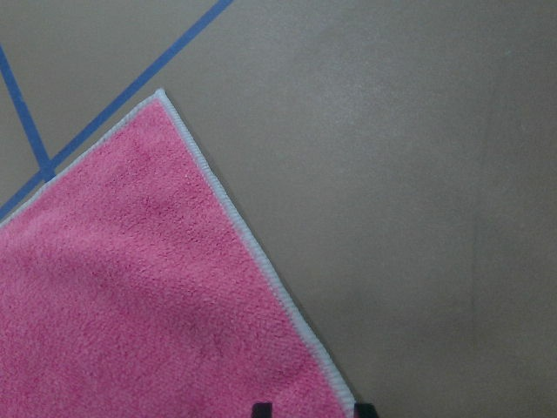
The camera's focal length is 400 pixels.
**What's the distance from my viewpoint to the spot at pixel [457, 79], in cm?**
19.3

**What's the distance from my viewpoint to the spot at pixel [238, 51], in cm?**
25.3

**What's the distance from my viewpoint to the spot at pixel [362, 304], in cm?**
17.8

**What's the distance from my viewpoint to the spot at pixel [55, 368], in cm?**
22.6

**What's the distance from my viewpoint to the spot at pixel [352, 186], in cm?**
19.6

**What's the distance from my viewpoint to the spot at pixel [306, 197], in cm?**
20.4

